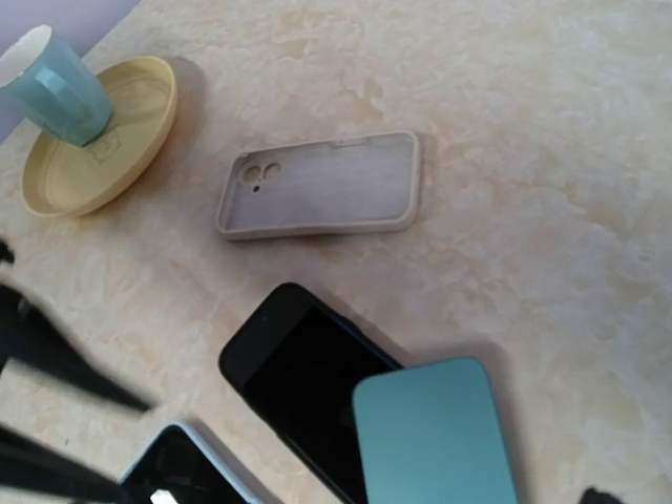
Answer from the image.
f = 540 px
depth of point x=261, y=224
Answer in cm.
38.7 cm
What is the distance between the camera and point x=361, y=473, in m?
0.268 m
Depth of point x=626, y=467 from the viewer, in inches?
9.0 in
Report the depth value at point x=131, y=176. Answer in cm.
44.9 cm
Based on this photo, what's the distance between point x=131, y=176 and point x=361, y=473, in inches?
12.6 in
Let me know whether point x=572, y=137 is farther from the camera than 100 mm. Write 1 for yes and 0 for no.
1
